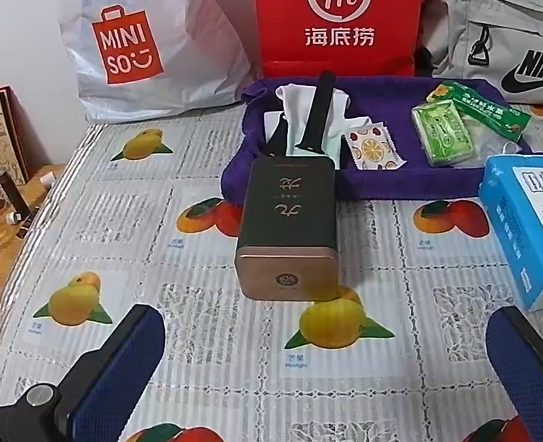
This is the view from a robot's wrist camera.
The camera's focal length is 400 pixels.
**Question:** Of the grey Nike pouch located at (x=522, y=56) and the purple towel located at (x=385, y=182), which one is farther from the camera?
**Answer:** The grey Nike pouch is the more distant one.

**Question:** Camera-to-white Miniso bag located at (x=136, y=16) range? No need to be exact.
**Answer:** 0.42 meters.

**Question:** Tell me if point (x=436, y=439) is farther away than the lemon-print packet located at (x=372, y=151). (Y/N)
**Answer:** N

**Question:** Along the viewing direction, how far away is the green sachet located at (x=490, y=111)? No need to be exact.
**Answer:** It's roughly 0.43 meters from the lens.

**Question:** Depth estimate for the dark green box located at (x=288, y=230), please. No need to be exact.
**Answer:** I'd estimate 0.32 meters.

